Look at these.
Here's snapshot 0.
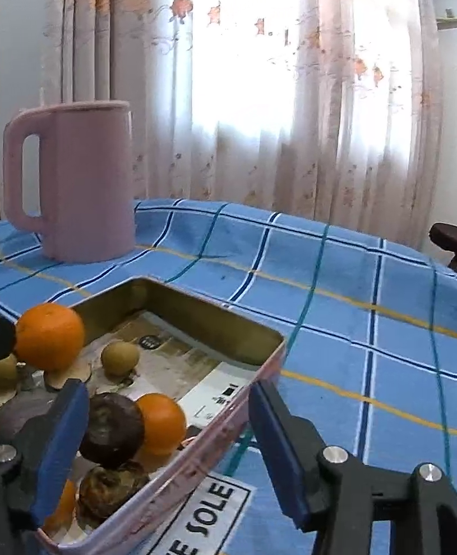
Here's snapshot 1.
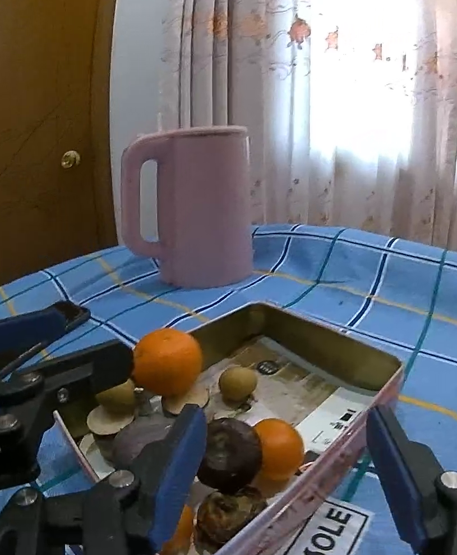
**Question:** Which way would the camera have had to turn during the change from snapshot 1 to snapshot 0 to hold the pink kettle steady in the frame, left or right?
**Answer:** Left

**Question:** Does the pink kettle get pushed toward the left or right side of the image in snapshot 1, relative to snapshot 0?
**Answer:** Right

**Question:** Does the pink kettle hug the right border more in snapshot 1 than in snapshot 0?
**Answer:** Yes

